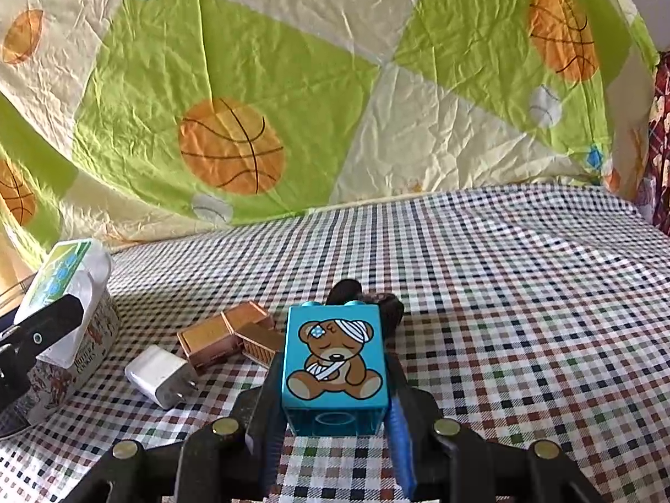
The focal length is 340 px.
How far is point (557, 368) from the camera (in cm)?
17.4
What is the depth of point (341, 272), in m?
0.338
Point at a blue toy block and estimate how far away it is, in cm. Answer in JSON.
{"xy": [333, 356], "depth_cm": 10.4}
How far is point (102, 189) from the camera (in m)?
0.489
